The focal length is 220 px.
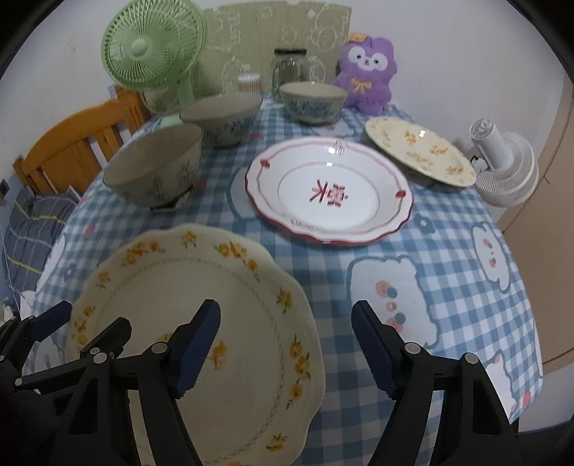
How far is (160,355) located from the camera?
0.066 m

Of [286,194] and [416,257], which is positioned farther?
[286,194]

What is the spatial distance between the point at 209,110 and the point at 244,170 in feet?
0.483

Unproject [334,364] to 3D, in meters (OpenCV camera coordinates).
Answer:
(0.036, 0.086, 0.143)

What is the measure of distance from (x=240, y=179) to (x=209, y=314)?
0.661 ft

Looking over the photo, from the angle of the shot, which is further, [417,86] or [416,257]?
[417,86]

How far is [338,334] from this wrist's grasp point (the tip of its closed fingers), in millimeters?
57

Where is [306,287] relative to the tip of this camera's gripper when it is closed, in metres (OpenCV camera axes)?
(0.016, -0.003, 0.050)

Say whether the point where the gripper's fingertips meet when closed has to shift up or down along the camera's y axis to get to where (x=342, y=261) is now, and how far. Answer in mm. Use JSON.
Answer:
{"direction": "up", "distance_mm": 23}

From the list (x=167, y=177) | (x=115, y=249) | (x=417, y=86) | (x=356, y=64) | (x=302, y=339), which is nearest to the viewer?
(x=302, y=339)

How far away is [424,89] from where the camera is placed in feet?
1.391

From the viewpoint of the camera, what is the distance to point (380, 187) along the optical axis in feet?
0.765

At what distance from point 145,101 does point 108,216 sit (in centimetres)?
45.2

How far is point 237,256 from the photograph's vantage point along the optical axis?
16.5 cm

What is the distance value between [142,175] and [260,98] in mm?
216

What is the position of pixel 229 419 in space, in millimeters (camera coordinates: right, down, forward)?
(-37, 116, 111)

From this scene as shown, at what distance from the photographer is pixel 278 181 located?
0.796 feet

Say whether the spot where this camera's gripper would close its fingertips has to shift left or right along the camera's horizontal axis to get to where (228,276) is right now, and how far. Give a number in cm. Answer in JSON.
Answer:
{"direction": "left", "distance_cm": 4.6}

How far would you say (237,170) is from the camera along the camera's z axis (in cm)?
27.4

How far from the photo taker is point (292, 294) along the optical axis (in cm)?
14.0

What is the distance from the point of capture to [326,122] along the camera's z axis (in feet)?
1.204

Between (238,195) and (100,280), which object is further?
(238,195)

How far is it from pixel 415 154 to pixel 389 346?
354 mm

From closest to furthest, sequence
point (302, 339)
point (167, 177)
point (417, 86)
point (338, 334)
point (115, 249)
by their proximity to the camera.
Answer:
1. point (302, 339)
2. point (338, 334)
3. point (167, 177)
4. point (115, 249)
5. point (417, 86)

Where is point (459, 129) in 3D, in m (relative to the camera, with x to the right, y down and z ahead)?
(0.597, -0.403, 0.502)

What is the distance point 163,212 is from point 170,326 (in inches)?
5.64

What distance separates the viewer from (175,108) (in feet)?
1.341
